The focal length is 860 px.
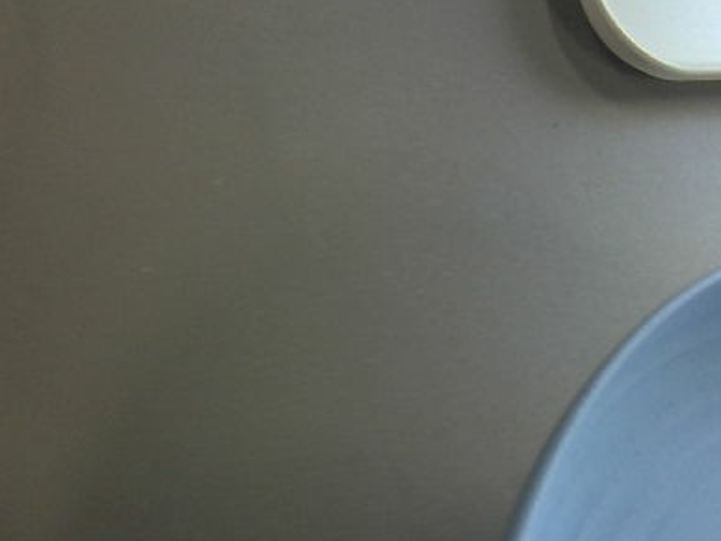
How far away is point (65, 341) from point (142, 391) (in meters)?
0.021

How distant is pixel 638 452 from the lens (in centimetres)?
18.5

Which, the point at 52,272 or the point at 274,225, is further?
the point at 274,225

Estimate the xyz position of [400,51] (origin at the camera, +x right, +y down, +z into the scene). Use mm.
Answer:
(12, -67, 270)

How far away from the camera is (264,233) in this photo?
0.774ft

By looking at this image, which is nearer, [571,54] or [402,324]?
[402,324]

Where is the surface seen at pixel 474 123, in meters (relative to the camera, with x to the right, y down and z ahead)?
(0.036, -0.046, 0.273)

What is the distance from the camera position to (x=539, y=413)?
0.831 ft

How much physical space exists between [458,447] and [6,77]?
0.151 m

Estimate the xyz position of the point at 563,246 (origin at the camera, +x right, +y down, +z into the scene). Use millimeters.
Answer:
(65, -8, 273)

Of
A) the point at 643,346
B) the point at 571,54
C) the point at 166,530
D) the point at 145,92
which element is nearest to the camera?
the point at 643,346

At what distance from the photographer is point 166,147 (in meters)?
0.232

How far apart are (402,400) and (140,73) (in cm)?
11.2

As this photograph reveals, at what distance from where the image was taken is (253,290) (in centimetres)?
23.0

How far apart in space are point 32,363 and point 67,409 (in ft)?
0.044

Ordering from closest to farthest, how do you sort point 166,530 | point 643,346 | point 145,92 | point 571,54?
point 643,346 < point 166,530 < point 145,92 < point 571,54

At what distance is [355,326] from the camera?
9.38 inches

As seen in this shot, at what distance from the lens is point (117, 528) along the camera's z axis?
0.201 meters

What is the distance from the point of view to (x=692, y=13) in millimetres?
321

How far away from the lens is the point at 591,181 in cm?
28.4

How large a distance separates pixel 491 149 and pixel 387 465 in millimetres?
105

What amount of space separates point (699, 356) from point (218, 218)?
12.5 cm

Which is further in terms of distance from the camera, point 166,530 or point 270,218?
point 270,218
